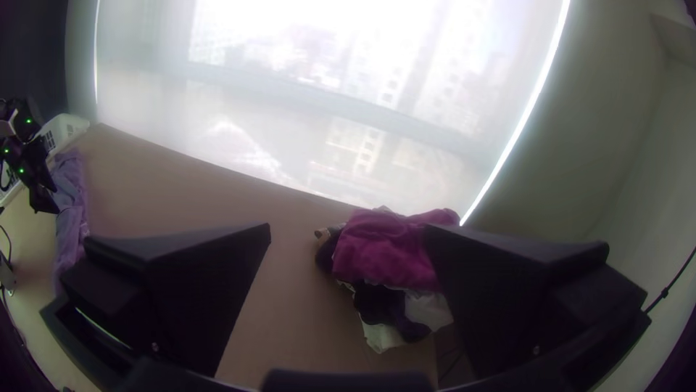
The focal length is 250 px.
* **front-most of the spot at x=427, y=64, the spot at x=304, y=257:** the spot at x=304, y=257
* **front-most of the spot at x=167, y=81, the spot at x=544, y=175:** the spot at x=544, y=175
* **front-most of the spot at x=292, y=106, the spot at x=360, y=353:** the spot at x=360, y=353
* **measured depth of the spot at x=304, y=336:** 340 millimeters
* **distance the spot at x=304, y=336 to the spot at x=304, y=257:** 173 millimeters
